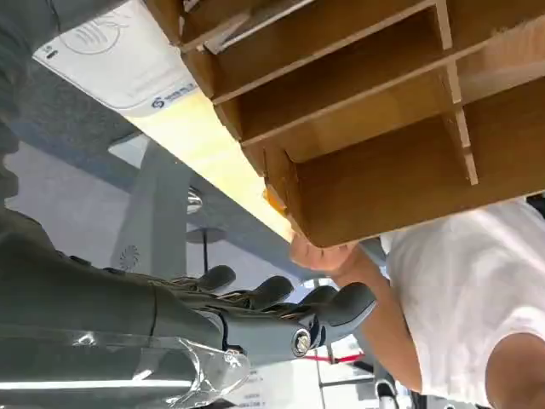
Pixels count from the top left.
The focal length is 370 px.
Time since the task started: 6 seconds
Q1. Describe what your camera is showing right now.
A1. A dark robotic hand reaches in from the left below a brown compartmented organizer, with a person in a white top on the right and a pale tabletop behind.

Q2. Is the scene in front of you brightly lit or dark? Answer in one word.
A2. Bright

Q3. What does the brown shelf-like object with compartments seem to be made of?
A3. It seems to be made of wood.

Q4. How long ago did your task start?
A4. 6 seconds ago

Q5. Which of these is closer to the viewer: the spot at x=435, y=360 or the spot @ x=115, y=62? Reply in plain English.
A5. The spot @ x=115, y=62 is closer to the camera.

